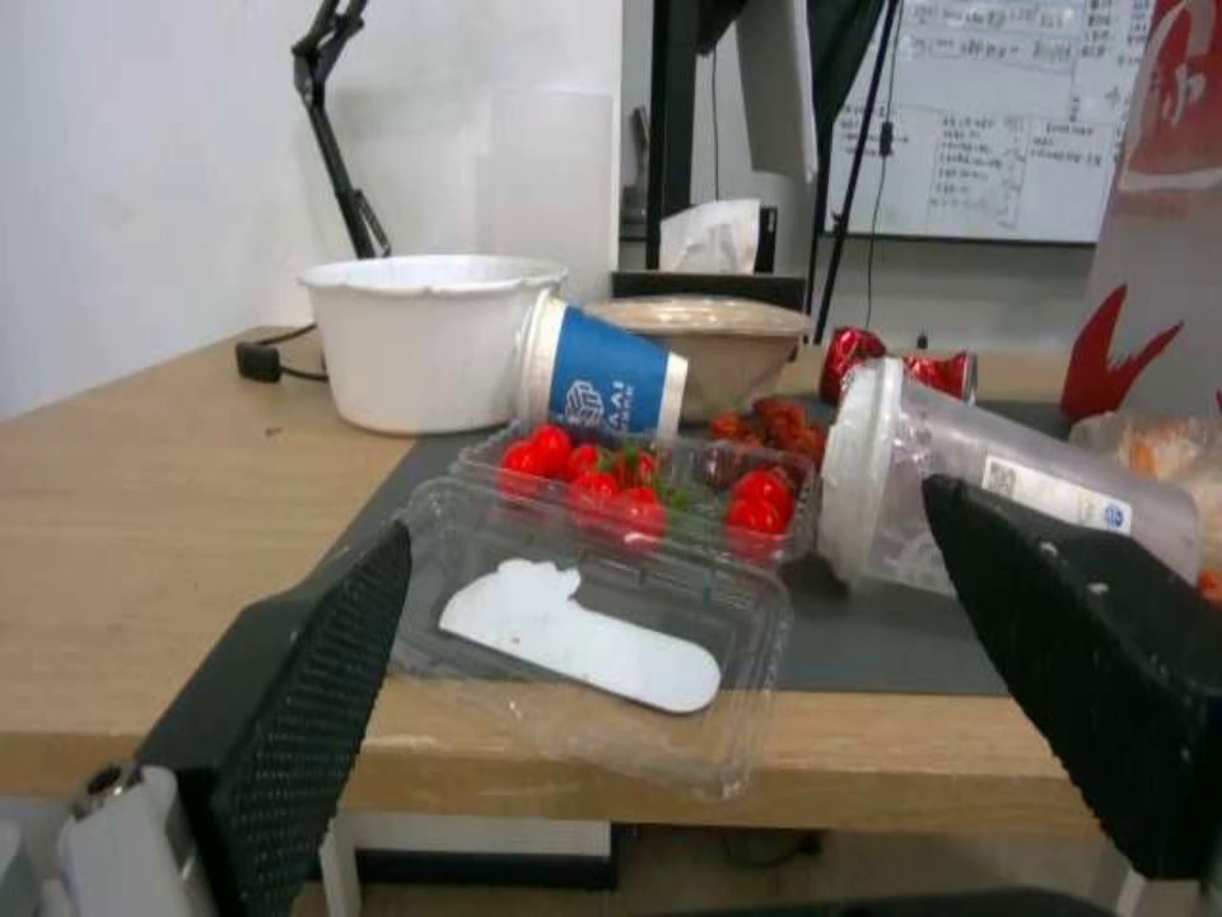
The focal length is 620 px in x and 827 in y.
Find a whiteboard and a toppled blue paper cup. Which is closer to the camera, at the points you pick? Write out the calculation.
Whiteboard: at (1012, 87), depth ≈ 239.2 cm
Toppled blue paper cup: at (592, 373), depth ≈ 43.5 cm
Depths: 43.5 < 239.2
Answer: toppled blue paper cup
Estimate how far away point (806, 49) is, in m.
1.21
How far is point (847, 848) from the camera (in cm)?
115.0
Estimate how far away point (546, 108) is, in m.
0.72
